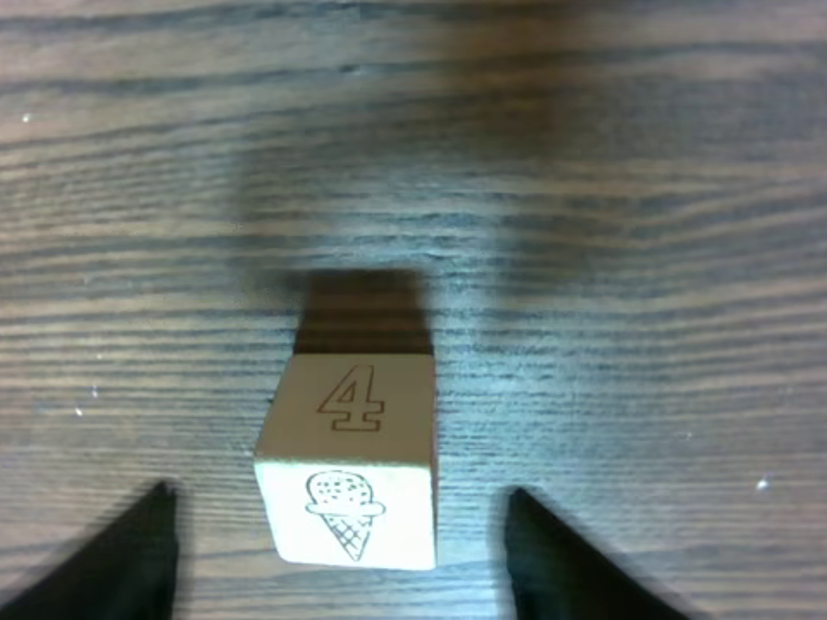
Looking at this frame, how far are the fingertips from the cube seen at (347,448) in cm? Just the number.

1.2

